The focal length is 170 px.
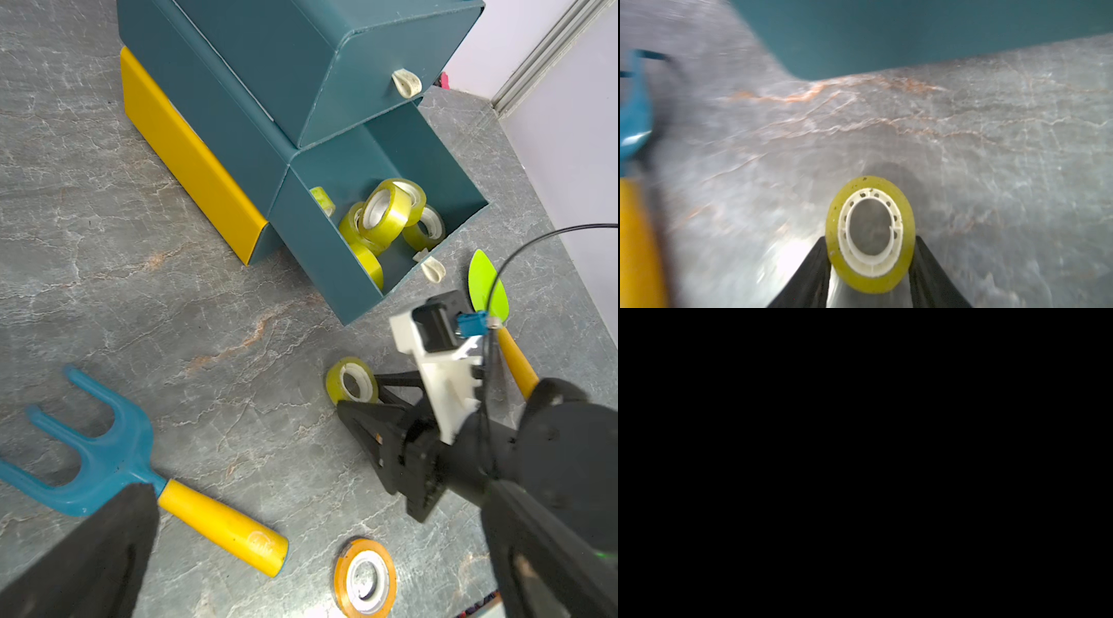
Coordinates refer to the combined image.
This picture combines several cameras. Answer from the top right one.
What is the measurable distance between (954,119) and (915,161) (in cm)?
3.9

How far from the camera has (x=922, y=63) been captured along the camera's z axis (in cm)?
13.1

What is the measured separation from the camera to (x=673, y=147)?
0.447 feet

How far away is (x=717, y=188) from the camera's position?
0.407 ft

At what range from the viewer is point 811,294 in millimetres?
65

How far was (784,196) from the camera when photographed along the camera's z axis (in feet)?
0.386

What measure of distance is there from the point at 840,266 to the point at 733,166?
0.105 m

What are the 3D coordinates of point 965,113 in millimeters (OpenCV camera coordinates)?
(68, -24, 119)

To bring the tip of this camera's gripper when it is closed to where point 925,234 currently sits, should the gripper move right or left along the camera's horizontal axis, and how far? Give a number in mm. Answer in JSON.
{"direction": "right", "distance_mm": 35}

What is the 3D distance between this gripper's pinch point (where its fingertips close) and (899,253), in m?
0.021

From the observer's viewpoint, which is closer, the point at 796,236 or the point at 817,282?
the point at 817,282

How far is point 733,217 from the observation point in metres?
0.118

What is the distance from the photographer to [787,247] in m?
0.110

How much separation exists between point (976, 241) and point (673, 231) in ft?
0.654

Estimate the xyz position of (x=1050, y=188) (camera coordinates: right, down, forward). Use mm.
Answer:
(110, 22, 103)

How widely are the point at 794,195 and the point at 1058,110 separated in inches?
7.22

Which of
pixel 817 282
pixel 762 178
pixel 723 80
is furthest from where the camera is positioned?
pixel 723 80

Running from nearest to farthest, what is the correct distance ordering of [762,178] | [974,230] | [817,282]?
[817,282] → [974,230] → [762,178]

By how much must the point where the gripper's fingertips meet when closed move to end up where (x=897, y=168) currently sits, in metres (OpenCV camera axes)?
(0.019, -0.039, 0.020)

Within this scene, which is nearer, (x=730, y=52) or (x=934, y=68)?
(x=934, y=68)

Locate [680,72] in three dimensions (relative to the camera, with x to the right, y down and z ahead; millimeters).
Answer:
(-167, -64, 154)

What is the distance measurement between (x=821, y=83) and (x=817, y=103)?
1.6 centimetres

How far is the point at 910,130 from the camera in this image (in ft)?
0.394

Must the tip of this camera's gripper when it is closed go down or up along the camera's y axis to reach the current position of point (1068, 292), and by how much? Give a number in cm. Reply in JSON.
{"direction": "down", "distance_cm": 2.0}

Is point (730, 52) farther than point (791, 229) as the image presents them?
Yes

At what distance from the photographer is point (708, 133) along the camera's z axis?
0.136m

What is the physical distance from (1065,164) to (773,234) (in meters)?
0.189
